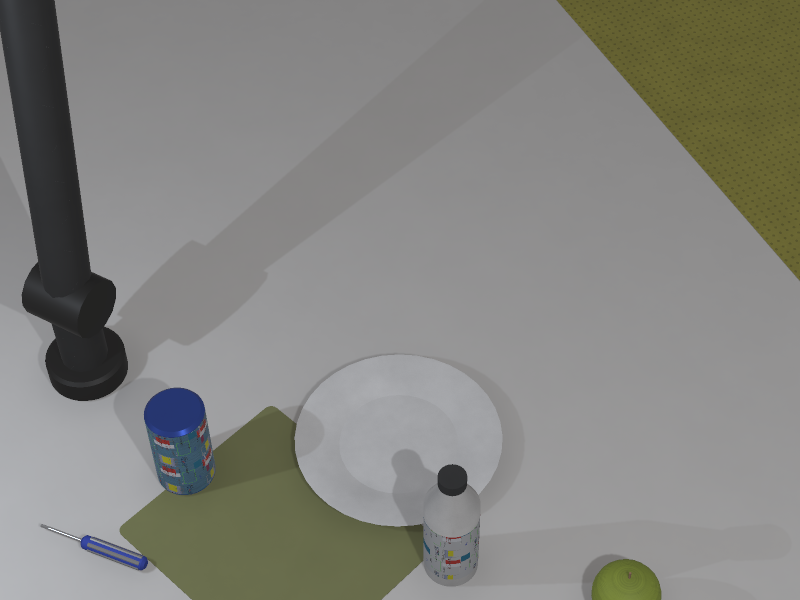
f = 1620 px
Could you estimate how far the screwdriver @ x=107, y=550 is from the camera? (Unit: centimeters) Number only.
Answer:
177
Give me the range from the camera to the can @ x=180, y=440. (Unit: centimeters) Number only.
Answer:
174
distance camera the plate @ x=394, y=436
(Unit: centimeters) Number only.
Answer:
187
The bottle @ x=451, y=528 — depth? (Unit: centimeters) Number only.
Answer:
166
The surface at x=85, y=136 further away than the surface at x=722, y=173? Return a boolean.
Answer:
False
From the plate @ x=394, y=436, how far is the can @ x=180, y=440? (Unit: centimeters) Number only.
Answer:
26
